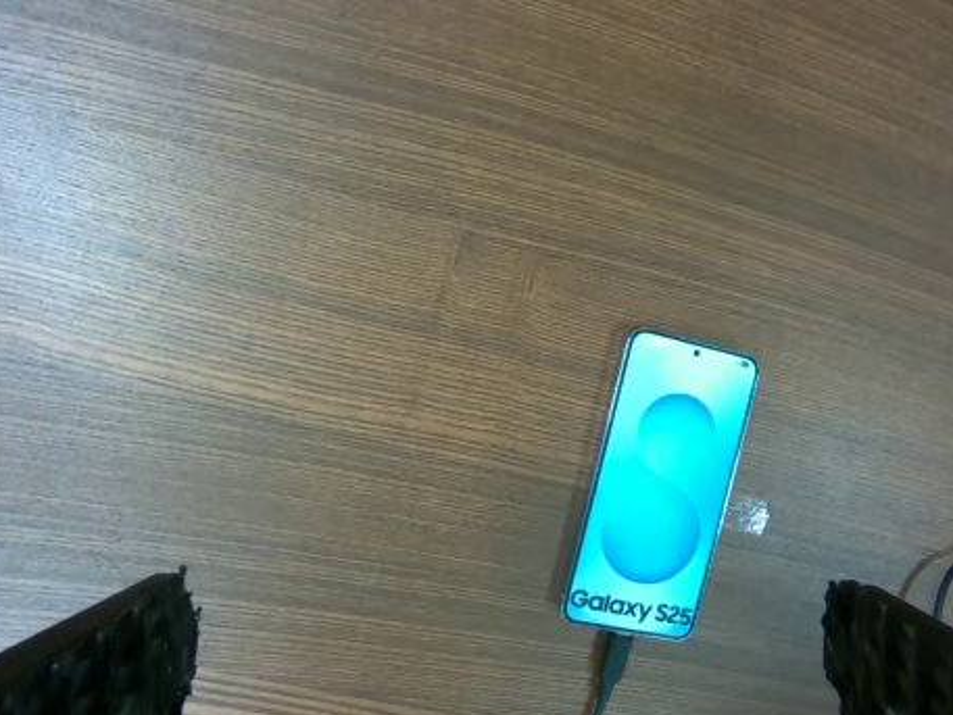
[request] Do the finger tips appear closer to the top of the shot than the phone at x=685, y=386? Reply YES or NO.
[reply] NO.
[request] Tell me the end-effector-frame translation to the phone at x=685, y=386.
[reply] Right by 7.8 cm / down by 7.6 cm / forward by 22.2 cm.
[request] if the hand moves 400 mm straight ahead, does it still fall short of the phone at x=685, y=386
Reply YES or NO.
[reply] NO.
